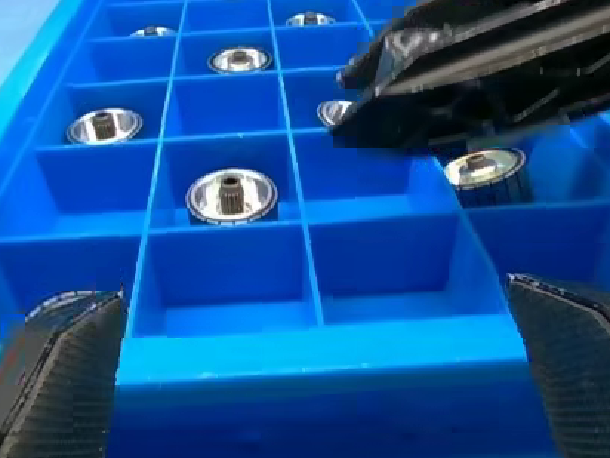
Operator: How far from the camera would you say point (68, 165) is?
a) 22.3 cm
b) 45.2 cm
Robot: a) 22.3 cm
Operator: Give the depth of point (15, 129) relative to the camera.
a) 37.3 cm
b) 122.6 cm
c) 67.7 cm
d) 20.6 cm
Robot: d) 20.6 cm
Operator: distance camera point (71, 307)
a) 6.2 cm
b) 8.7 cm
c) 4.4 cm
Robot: b) 8.7 cm
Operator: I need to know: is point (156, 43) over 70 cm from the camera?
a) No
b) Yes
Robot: a) No
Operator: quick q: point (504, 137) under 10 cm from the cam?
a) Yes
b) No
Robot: b) No
